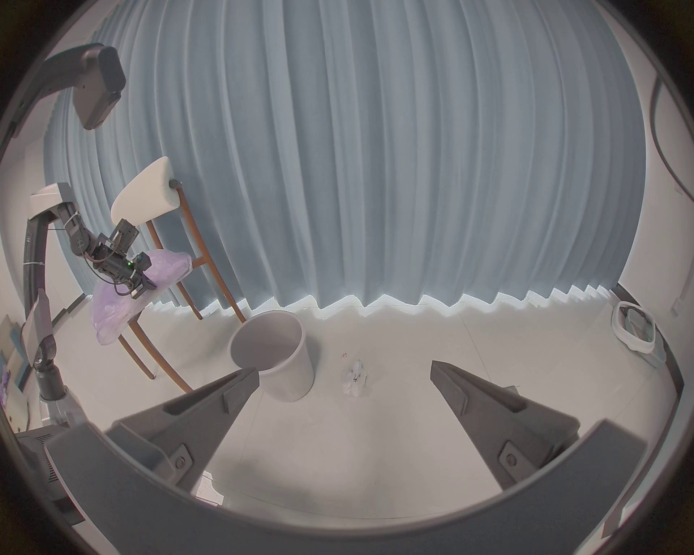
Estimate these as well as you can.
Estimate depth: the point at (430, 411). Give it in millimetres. About 450 mm.
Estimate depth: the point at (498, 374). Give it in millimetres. About 507 mm.
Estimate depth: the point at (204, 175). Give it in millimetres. About 546 mm.
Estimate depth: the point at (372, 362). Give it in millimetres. About 612 mm.
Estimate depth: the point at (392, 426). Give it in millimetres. About 424 mm.
